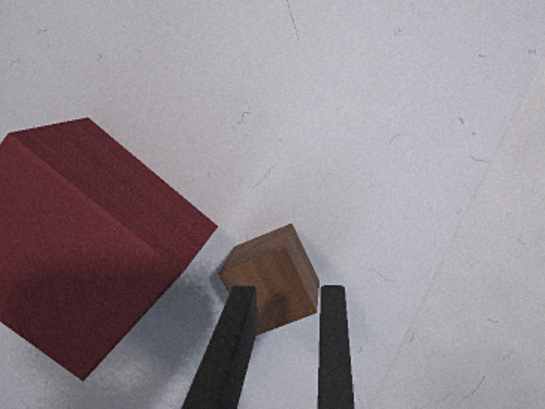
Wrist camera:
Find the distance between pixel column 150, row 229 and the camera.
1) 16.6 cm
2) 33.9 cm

1

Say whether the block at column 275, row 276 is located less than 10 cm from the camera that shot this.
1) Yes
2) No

2

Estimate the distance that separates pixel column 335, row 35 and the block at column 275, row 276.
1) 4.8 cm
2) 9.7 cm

2

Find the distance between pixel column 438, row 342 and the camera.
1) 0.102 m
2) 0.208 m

2

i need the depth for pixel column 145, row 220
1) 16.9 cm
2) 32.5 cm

1

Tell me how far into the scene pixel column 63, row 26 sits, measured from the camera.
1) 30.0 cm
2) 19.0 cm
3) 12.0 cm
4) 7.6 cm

2

